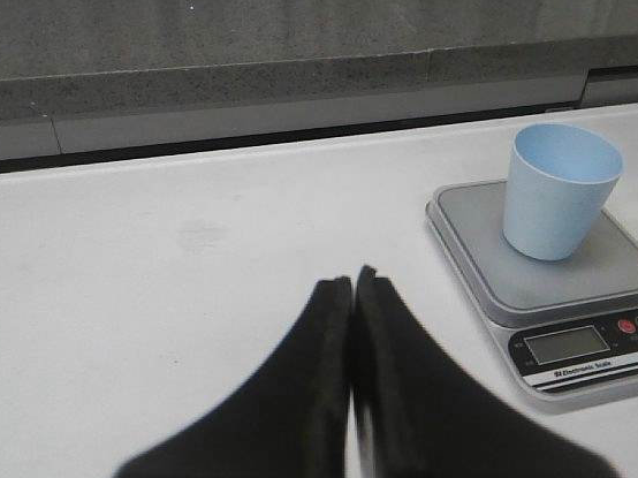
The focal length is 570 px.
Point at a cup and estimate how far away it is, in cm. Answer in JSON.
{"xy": [559, 191], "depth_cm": 37.3}
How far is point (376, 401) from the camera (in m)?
0.078
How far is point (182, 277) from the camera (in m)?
0.440
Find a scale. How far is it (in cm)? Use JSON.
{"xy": [569, 275], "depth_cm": 41.4}
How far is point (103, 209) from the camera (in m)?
0.498
